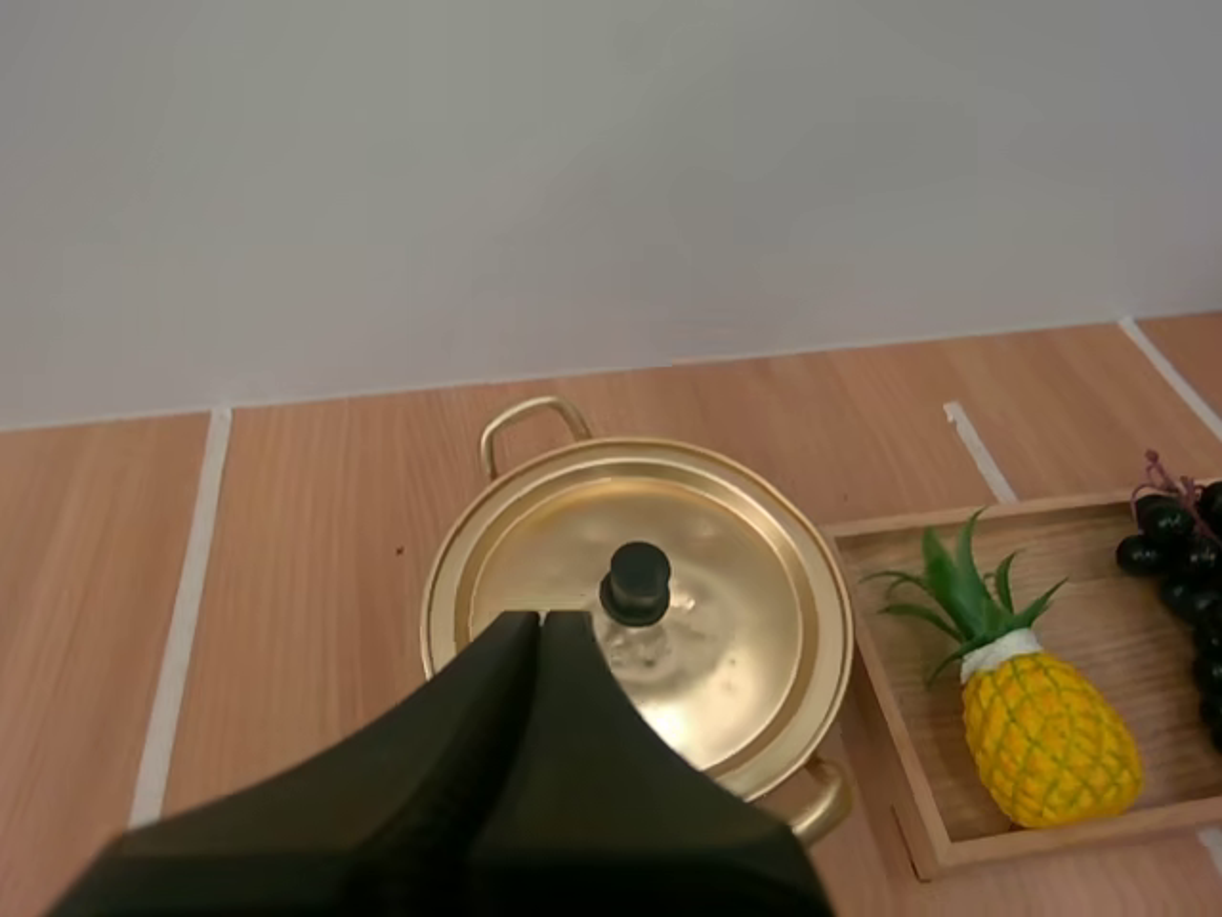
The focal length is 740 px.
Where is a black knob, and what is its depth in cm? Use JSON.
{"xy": [638, 585], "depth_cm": 27.3}
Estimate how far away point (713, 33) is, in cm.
32.0
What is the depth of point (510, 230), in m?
0.384
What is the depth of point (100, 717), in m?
0.335
